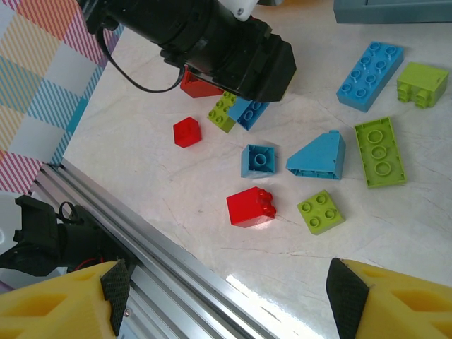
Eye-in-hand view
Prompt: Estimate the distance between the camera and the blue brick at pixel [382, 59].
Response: 11 inches.

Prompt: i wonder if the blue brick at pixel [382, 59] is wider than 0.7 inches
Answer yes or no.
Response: Yes.

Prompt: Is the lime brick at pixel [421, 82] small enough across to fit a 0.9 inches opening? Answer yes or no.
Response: No.

